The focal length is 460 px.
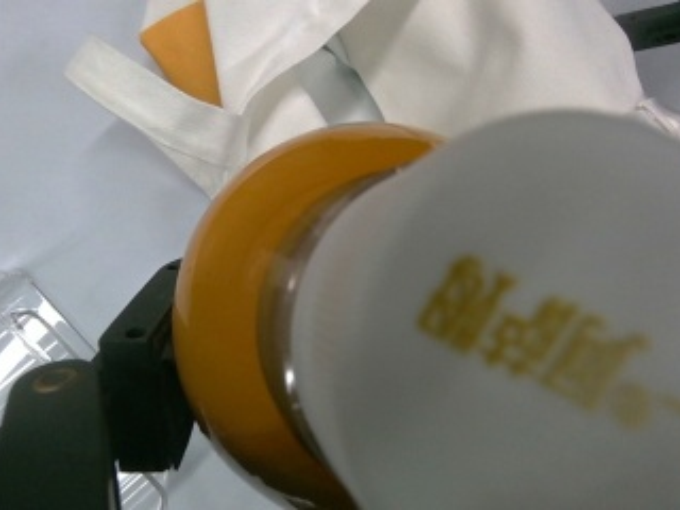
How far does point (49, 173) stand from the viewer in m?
0.273

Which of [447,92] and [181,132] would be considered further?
[447,92]

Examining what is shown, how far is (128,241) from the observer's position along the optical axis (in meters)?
0.284

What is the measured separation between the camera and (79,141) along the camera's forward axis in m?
0.278

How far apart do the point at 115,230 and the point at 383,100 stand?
0.193 metres

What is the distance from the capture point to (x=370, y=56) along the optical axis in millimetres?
297

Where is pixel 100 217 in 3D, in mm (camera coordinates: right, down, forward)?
(-151, -23, 280)

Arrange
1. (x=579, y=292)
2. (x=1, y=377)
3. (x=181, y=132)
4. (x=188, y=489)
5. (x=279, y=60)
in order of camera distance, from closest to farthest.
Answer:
1. (x=579, y=292)
2. (x=181, y=132)
3. (x=279, y=60)
4. (x=1, y=377)
5. (x=188, y=489)

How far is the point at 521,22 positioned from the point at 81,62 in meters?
0.213

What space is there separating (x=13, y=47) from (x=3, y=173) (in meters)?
0.078

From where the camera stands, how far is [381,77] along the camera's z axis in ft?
0.984

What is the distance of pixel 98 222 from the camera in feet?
0.917

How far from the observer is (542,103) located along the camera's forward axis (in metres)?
0.243

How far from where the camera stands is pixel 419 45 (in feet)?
0.895

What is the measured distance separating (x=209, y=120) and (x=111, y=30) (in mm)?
160

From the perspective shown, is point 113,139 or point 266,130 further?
point 113,139

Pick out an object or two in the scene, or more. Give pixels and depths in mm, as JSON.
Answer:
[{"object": "orange cap", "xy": [228, 328], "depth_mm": 79}]

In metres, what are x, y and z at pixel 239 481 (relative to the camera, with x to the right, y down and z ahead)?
(-0.068, 0.151, 0.302)
